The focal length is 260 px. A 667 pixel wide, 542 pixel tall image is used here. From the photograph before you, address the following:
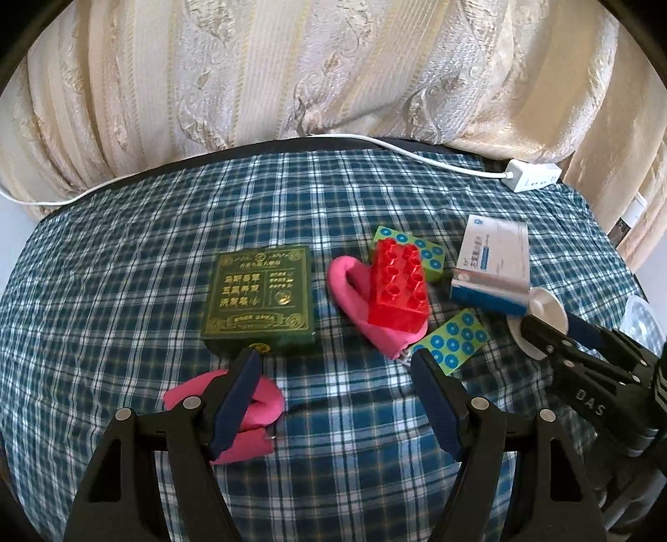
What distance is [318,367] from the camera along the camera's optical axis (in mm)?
152

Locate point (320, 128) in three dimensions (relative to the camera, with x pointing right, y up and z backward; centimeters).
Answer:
(-2.0, 22.2, -32.2)

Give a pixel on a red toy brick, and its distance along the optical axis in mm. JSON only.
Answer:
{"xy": [400, 287], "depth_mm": 141}

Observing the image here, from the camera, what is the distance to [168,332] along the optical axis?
16.0 cm

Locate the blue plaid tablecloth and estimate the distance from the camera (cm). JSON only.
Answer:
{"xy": [124, 259], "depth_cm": 19.9}

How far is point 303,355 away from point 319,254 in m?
0.086

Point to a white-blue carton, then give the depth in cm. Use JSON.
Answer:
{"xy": [492, 264], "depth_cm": 17.1}

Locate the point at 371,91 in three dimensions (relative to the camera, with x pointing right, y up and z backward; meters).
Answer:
(0.047, 0.244, -0.259)

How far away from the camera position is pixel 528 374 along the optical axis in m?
0.145

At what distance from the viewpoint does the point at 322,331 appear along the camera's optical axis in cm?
16.7

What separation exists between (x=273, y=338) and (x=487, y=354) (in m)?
0.147

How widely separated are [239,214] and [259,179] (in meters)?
0.064

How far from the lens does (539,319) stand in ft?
0.454

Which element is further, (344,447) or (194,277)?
(194,277)

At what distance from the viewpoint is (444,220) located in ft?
0.789

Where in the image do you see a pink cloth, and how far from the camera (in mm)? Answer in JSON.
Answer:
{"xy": [354, 300], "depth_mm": 159}

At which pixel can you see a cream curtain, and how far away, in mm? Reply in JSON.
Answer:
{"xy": [292, 66], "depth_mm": 233}

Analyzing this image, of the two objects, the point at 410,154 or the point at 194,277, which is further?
the point at 410,154

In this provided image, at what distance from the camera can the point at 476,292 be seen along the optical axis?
16.4cm

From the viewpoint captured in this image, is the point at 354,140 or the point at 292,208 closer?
the point at 292,208

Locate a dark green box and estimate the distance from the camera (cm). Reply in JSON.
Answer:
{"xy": [260, 298], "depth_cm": 14.3}

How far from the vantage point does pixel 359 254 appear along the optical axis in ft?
0.683

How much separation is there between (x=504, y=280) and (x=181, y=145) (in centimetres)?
43.6
